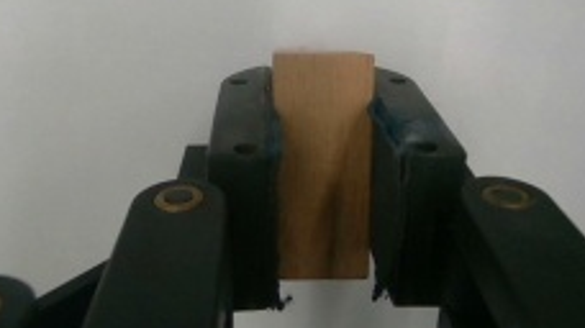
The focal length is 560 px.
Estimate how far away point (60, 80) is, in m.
0.12
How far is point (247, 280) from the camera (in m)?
0.08
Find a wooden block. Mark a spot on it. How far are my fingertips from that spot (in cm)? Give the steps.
Where the fingertips would meet: pixel (309, 127), depth ~ 10.8 cm
Wooden block: pixel (324, 80), depth ~ 9.3 cm
Forward = object depth - fingertip depth = 9.3 - 10.8 = -1.5 cm
Right of the fingertips ~ 0.2 cm
Down from the fingertips ~ -0.7 cm
Straight-line distance = sqrt(forward**2 + right**2 + down**2) = sqrt((-1.5)**2 + 0.2**2 + (-0.7)**2) = 1.7 cm
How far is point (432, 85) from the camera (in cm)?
11.9
